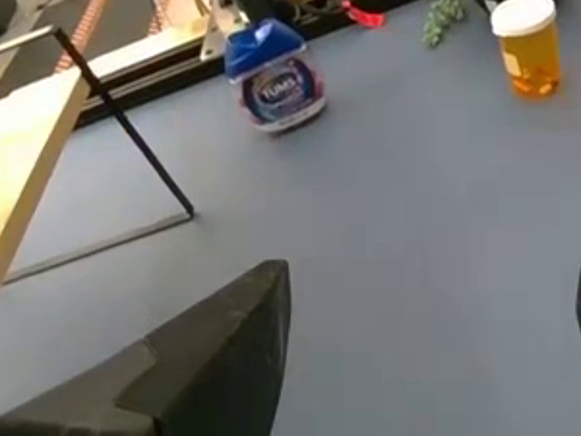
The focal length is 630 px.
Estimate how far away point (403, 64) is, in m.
0.57
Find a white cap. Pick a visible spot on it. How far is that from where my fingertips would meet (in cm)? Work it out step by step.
Where the fingertips would meet: pixel (437, 288), depth ≈ 11.0 cm
White cap: pixel (521, 14), depth ≈ 44.6 cm
Forward = object depth - fingertip depth = 44.6 - 11.0 = 33.6 cm
Right of the fingertips ≈ 9.1 cm
Down from the fingertips ≈ -13.6 cm
Distance = sqrt(forward^2 + right^2 + down^2) = sqrt(33.6^2 + 9.1^2 + (-13.6)^2) = 37.4 cm
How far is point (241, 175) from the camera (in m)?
0.52
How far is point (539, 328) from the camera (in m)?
0.33
